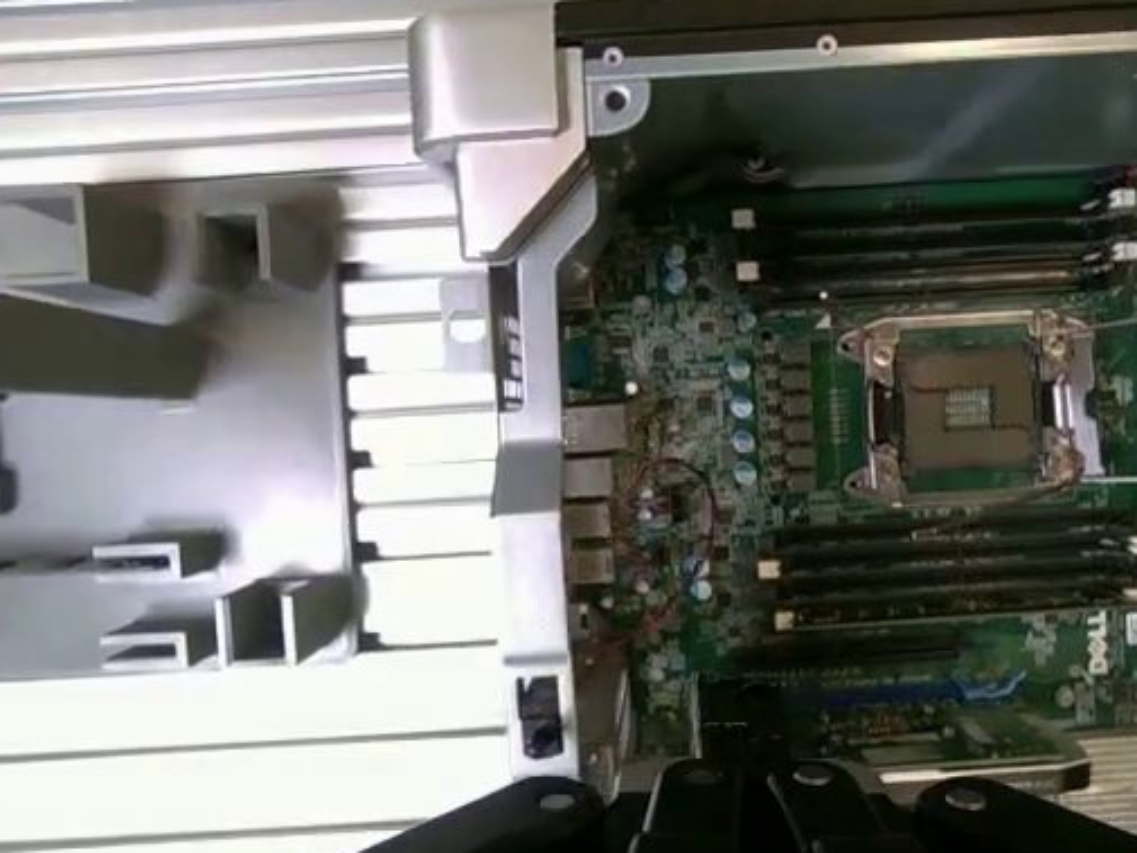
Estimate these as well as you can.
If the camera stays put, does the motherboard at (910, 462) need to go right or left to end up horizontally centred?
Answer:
left
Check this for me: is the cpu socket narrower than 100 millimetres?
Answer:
Yes.
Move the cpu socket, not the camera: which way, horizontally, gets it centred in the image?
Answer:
left
